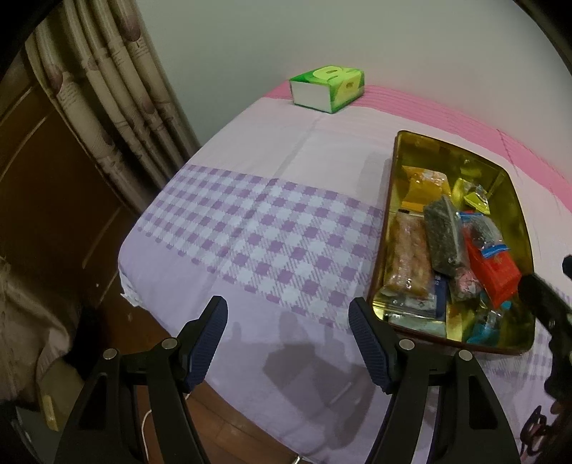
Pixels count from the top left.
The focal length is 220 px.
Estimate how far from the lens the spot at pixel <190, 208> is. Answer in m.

0.275 meters

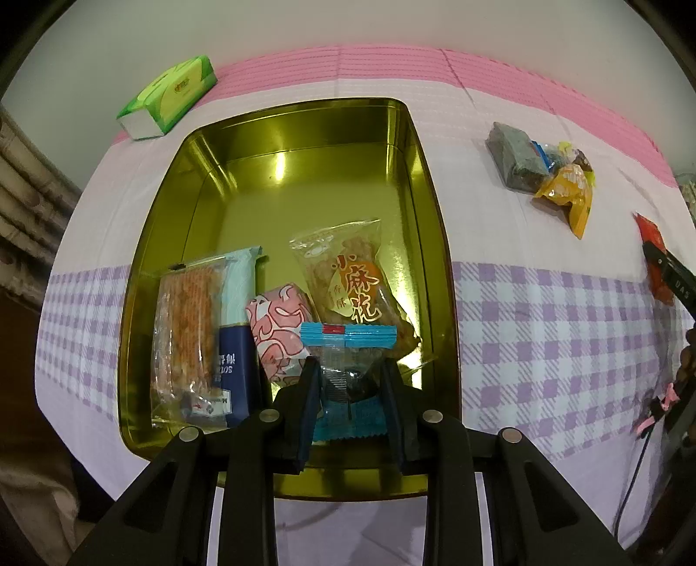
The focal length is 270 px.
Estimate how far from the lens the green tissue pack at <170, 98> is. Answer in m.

0.223 meters

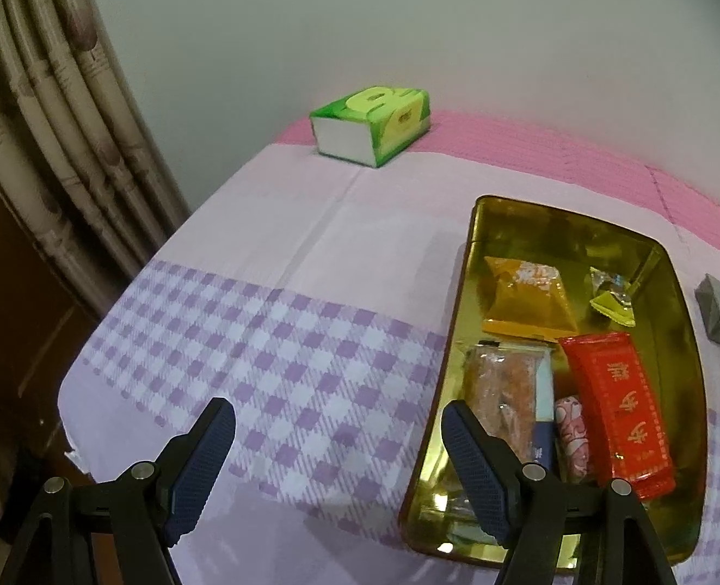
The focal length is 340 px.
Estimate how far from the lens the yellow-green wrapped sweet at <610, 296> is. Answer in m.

0.198 meters

